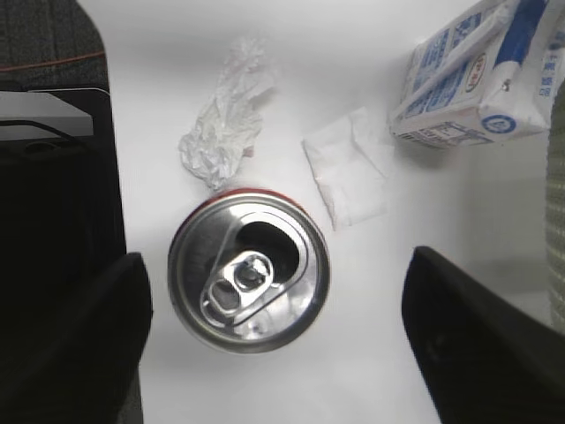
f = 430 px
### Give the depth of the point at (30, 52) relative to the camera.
0.902 m

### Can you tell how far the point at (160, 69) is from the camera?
0.272 m

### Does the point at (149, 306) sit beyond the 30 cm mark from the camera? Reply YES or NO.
NO

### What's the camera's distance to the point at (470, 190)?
0.298 m

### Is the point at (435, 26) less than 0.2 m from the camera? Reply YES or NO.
NO

